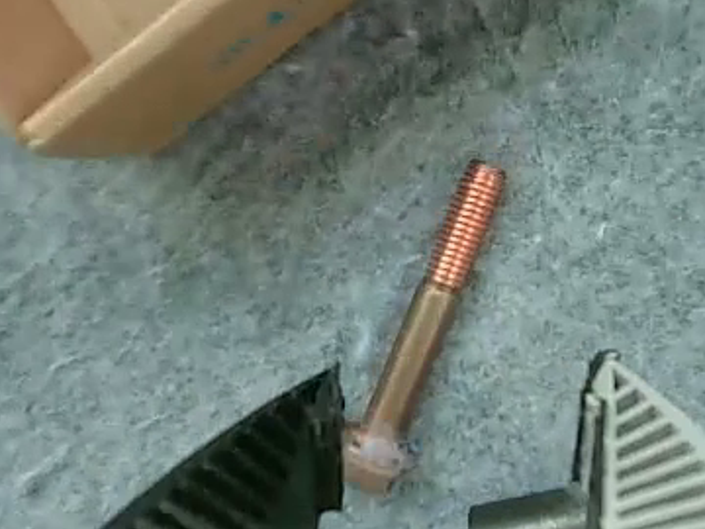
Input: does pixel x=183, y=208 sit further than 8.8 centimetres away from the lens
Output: yes
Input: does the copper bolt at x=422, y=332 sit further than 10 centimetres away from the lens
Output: yes
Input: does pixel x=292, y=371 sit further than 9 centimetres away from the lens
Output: yes
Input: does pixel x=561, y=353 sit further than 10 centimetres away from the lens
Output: yes
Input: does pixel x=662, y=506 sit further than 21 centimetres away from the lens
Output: no
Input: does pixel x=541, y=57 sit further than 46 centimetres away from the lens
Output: no
